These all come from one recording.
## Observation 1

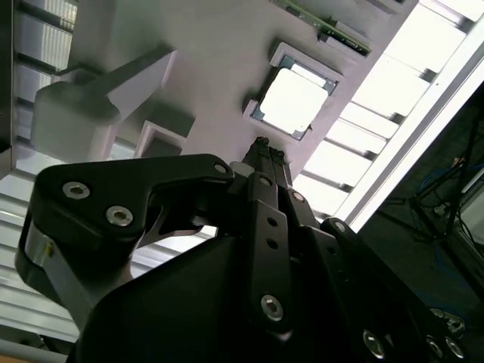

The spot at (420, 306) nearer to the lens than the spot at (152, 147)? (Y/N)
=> Y
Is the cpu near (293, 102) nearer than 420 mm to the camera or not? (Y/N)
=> Y
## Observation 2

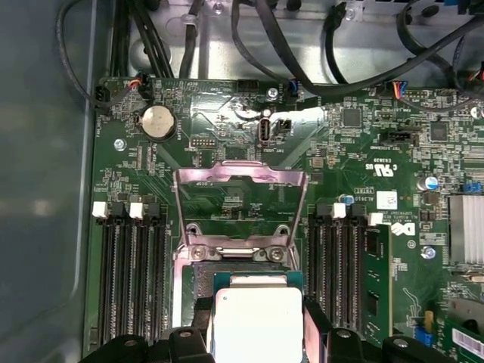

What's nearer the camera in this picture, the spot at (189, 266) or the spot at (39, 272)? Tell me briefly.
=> The spot at (39, 272).
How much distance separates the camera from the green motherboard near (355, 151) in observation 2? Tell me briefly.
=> Looks like 192 mm.
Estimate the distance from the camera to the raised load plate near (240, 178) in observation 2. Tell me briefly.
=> About 188 mm from the camera.
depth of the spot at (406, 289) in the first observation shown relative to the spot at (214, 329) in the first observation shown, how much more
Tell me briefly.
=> Around 36 mm, I think.
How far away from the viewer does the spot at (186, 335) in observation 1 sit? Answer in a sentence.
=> I'd estimate 57 mm.
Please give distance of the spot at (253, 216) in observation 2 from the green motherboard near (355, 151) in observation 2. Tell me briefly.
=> approx 77 mm
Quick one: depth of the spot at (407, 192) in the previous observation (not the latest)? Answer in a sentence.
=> It's 1251 mm away.
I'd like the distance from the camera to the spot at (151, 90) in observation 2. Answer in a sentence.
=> The camera is 186 mm from the spot at (151, 90) in observation 2.
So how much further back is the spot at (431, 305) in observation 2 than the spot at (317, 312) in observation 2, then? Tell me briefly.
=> By about 54 mm.
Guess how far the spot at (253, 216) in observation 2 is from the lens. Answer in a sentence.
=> I'd estimate 186 mm.
